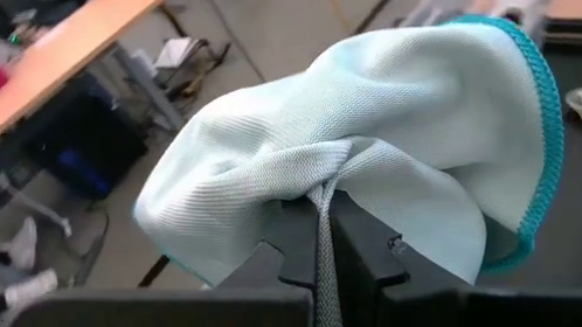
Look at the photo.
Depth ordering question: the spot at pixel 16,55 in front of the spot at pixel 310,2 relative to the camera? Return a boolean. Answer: True
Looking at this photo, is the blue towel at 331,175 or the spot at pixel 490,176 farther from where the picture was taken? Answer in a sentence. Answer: Between the spot at pixel 490,176 and the blue towel at 331,175, the one that lies farther from the camera is the spot at pixel 490,176.
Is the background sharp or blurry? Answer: Blurry
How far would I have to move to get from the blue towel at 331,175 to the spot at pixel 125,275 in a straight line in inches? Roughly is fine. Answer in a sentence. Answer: The spot at pixel 125,275 lies at a distance from the blue towel at 331,175 of about 81 in.
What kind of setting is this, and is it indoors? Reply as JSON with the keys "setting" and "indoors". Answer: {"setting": "room with a desk and cables on the floor", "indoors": true}
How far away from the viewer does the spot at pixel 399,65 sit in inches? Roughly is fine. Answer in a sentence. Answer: Relative to the camera, the spot at pixel 399,65 sits at a depth of 4 in.
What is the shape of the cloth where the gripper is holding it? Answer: Pinched and bunched together
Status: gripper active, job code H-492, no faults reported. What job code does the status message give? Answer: H-492
